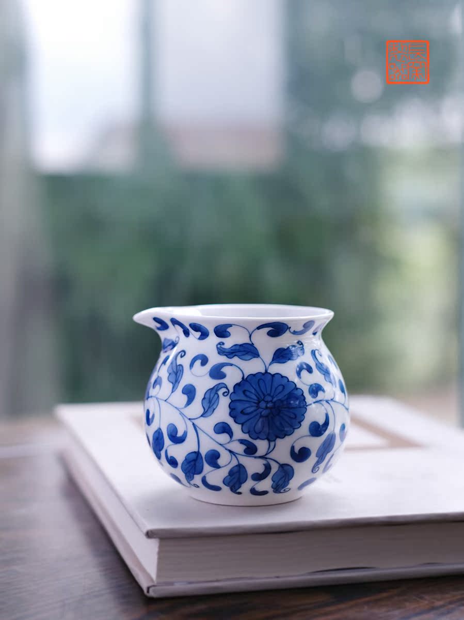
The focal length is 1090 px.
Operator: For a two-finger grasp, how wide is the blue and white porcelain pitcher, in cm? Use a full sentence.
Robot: The width of the blue and white porcelain pitcher is 9.6 cm.
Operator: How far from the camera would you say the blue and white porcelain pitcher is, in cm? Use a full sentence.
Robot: The z-distance from the camera to the blue and white porcelain pitcher is 47.1 cm.
